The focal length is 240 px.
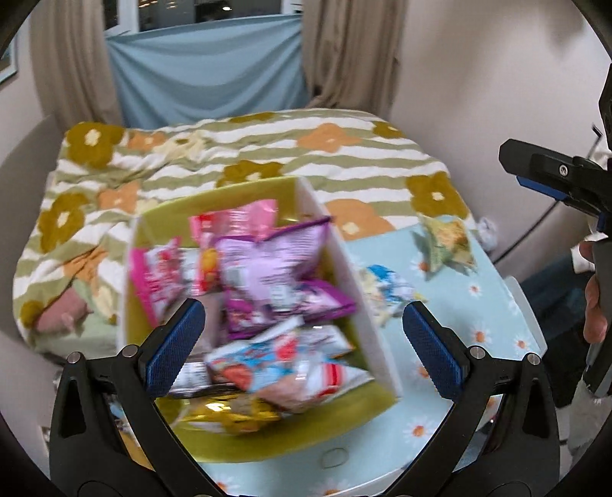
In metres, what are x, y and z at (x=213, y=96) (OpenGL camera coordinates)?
(-0.554, 0.837, -1.184)

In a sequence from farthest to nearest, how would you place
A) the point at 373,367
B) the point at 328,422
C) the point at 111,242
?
the point at 111,242
the point at 373,367
the point at 328,422

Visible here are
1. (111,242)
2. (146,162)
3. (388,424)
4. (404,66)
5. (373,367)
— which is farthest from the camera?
(404,66)

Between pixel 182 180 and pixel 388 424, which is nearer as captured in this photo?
pixel 388 424

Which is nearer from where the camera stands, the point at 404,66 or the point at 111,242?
the point at 111,242

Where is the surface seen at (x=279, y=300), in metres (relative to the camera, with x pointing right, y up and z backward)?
(-0.021, -0.055, -0.191)

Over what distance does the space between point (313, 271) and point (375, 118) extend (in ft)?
4.150

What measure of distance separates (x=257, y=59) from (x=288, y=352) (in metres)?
1.474

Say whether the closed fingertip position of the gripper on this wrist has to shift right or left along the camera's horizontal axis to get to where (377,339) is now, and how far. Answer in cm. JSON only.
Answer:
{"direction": "right", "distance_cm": 6.9}

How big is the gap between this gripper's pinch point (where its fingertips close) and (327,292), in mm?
92

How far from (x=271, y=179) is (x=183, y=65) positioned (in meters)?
1.261

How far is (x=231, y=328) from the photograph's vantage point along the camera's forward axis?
227 millimetres

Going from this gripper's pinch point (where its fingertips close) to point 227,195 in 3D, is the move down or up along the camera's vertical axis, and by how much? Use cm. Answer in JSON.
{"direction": "up", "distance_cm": 8.8}

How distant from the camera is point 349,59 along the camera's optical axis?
1.024 metres

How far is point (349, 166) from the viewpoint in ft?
2.866

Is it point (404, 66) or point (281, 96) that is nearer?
point (404, 66)

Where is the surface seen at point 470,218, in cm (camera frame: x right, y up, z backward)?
(62.9, 5.9, -73.0)

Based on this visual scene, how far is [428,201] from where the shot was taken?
77.5cm

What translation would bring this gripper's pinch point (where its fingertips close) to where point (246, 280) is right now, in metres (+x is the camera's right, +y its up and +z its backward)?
(-0.049, -0.005, -0.066)

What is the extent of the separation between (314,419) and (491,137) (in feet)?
3.768

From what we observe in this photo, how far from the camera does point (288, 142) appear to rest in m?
0.951

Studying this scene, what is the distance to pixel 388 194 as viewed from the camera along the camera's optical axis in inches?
30.92

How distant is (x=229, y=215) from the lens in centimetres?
27.5

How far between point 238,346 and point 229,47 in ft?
4.748

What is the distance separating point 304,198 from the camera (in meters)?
0.340

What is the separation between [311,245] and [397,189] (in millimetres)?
708

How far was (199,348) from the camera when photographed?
8.07 inches
